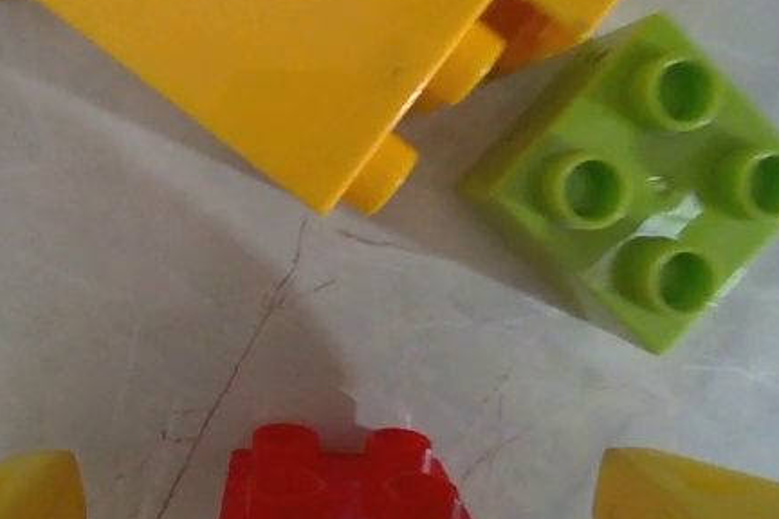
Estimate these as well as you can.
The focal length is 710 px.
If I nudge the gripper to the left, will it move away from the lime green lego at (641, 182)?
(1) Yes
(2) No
1

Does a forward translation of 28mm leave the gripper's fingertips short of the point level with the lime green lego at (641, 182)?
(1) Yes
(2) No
2

